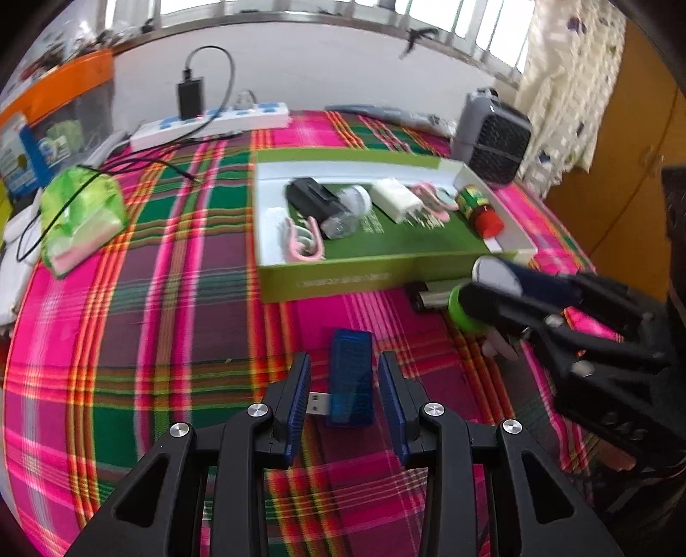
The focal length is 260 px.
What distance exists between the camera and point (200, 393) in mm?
120

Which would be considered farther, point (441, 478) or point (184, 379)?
point (184, 379)

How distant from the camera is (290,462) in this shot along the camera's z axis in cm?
6.7

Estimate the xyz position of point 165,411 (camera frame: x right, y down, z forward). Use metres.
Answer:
(-0.096, 0.065, 0.109)

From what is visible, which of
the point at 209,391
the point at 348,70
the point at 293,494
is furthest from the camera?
the point at 348,70

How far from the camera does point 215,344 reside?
0.455ft

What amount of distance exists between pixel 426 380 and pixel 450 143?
462 millimetres

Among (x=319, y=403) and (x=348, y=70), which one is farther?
(x=348, y=70)

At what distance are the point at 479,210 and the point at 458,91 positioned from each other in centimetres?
59.4

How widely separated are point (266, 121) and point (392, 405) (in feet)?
1.289

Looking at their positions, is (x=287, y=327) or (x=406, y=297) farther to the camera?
(x=406, y=297)

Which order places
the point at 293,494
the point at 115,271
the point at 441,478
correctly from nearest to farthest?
the point at 441,478 < the point at 293,494 < the point at 115,271

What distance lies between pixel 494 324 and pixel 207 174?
0.286 meters

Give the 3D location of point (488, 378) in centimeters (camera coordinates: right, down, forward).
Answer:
(9.9, 5.9, 15.3)

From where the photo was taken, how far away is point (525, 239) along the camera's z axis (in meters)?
0.207

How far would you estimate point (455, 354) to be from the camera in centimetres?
16.0

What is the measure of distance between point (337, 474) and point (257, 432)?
6.6cm

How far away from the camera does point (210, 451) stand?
61 mm

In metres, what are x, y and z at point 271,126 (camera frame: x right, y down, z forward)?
(-0.105, -0.245, 0.326)

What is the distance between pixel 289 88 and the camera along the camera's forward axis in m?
0.450

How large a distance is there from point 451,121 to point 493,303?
470mm

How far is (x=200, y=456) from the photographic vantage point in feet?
0.199

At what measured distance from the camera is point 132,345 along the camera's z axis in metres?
0.125
